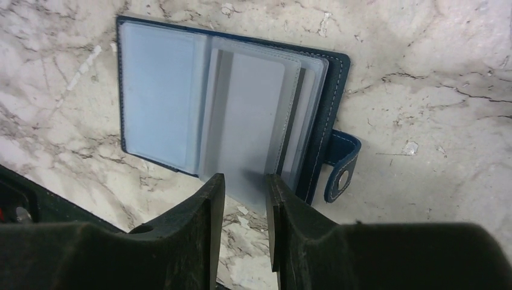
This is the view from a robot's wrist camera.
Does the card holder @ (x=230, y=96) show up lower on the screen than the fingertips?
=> No.
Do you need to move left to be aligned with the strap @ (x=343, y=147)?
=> No.
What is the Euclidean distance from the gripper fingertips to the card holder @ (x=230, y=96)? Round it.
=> 5 cm.
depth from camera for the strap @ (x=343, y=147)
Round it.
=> 15 cm.
